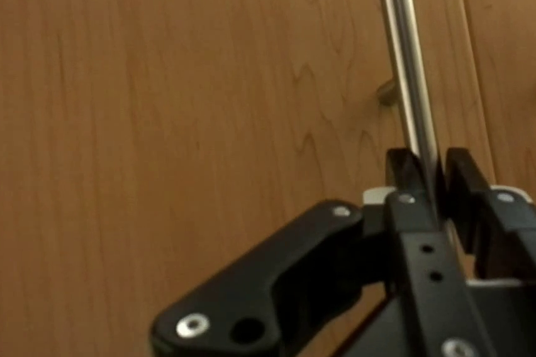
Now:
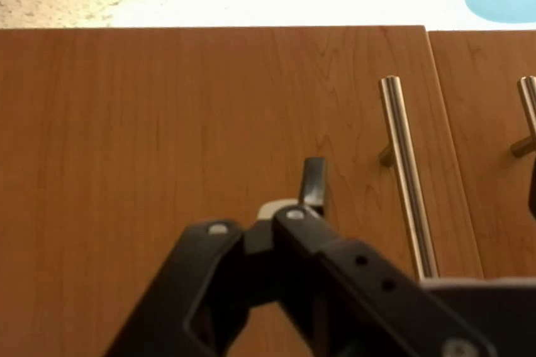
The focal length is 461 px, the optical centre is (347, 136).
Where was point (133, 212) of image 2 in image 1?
[38, 179]
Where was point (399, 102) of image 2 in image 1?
[408, 18]
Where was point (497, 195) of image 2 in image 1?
[530, 137]
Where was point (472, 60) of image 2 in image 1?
out of view
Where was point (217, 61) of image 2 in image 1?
out of view
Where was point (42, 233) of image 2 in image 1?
out of view
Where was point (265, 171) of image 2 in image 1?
[221, 117]
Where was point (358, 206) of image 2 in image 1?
[349, 160]
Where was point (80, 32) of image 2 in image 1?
out of view
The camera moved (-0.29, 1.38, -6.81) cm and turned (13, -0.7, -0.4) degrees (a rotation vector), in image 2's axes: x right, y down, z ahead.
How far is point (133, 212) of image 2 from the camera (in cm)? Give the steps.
Same point in image 1: (38, 179)
Lens distortion: small
Corrected for the turn = (38, 179) rotated by (-13, 0.7, 0.4) degrees = (31, 286)
Parallax in x = 31 - 133 = -102 px
Pixels from centre = 31 - 347 = -316 px
Depth = (focal length × move right - pixels from centre × move ahead) / parallax = (461 × (-0.29) - (-316) × (-6.81)) / (-102) = (-133.69 - 2151.96) / (-102) = -2285.65 / (-102) = 22.4 cm
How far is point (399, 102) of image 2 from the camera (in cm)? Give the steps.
Same point in image 1: (408, 18)
Lens distortion: small
Corrected for the turn = (408, 18) rotated by (-13, 0.7, 0.4) degrees = (412, 125)
Parallax in y = 125 - 102 = 23 px
Pixels from centre = 125 - 136 = -11 px
Depth = (focal length × move down - pixels from centre × move ahead) / parallax = (461 × 1.38 - (-11) × (-6.81)) / 23 = (636.18 - 74.91) / 23 = 561.27 / 23 = 24.4 cm
